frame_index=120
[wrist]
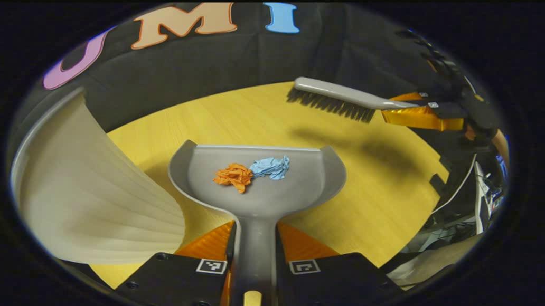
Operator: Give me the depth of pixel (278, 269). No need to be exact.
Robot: 68 mm.
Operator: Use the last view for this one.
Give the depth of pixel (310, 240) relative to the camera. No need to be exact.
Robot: 102 mm.
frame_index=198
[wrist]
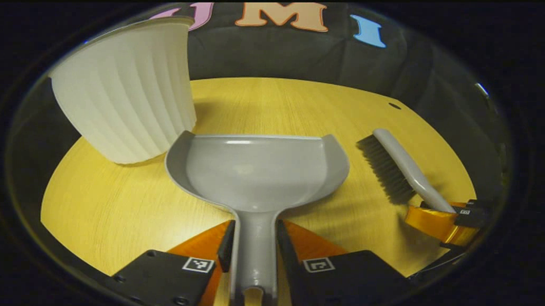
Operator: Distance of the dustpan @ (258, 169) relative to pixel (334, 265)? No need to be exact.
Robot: 142 mm.
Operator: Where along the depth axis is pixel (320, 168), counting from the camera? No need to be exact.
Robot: 195 mm.
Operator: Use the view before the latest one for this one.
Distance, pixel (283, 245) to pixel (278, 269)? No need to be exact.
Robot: 27 mm.
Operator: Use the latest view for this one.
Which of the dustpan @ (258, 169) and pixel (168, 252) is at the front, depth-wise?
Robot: Pixel (168, 252).
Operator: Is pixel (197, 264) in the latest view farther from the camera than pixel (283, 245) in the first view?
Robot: No.
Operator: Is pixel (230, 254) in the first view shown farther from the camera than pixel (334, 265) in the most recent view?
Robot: Yes.
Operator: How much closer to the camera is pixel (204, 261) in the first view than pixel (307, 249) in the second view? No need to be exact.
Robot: 22 mm.
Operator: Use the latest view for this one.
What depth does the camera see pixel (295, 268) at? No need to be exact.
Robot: 65 mm.
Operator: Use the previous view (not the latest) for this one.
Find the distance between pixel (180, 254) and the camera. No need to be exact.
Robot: 72 mm.
